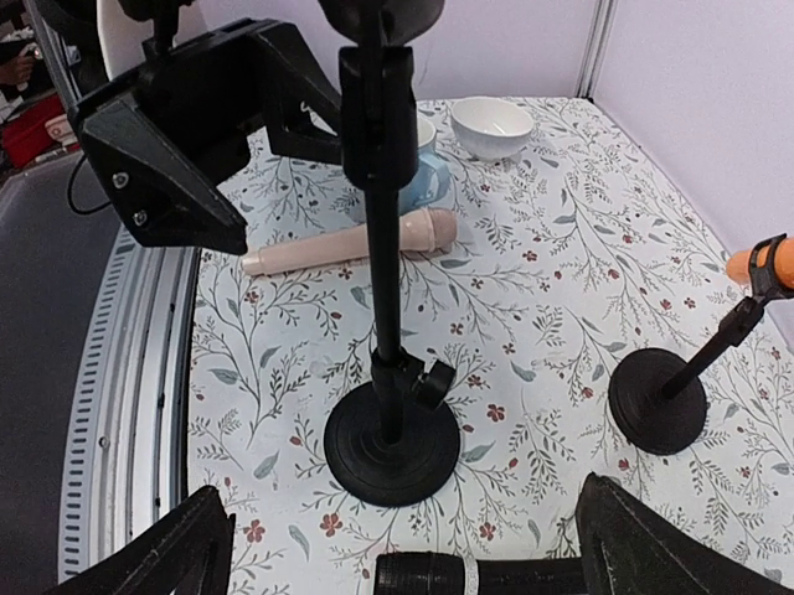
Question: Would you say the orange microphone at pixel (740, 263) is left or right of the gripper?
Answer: right

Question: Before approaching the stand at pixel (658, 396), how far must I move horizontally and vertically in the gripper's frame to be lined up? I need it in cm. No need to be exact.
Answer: 24 centimeters right, then 14 centimeters down

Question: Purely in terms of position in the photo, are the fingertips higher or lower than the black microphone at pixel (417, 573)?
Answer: higher

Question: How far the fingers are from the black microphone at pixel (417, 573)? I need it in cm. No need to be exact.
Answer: 20 centimeters

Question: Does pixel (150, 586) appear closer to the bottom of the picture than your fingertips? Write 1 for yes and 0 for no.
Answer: 1

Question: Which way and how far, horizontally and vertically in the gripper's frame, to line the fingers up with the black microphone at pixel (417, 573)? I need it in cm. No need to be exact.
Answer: 1 centimeter to the right; 19 centimeters down

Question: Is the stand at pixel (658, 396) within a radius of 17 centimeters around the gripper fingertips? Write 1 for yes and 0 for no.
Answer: 0

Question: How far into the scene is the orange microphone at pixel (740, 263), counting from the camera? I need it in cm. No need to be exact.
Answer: 27 centimeters

